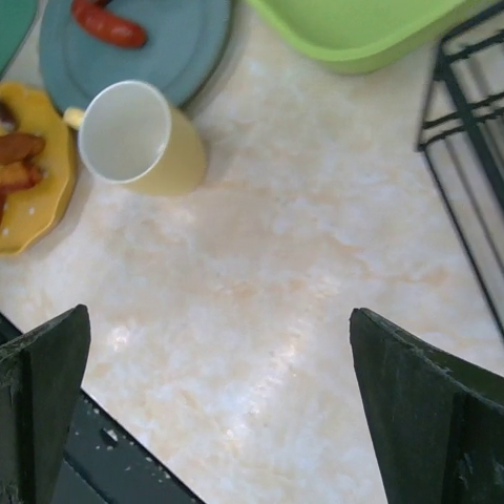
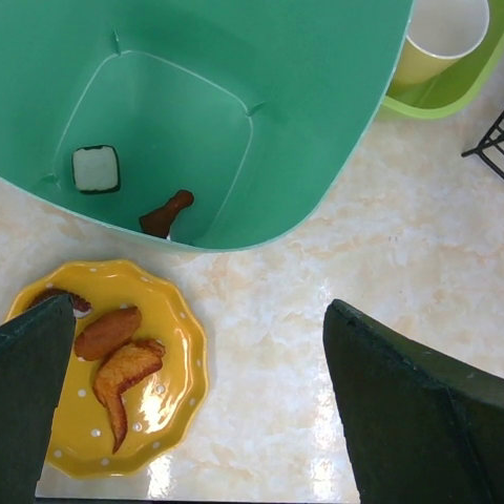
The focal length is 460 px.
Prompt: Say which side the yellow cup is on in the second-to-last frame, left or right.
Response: Left.

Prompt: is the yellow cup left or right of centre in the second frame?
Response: Right.

